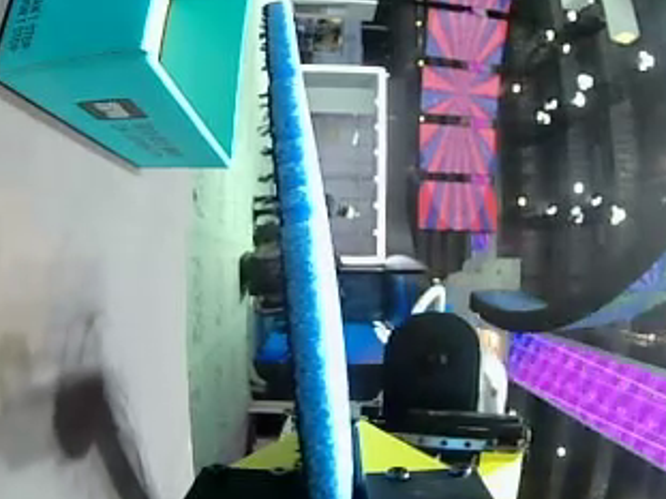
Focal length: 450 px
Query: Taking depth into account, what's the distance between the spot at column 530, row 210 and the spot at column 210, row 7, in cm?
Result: 680.3 cm or so.
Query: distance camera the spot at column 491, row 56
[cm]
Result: Looks like 631.5 cm.
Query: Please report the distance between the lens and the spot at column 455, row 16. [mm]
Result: Estimated at 6223 mm.
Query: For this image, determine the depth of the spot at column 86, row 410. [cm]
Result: Looks like 44.1 cm.
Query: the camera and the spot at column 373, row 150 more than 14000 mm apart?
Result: no
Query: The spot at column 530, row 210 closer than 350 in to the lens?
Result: yes
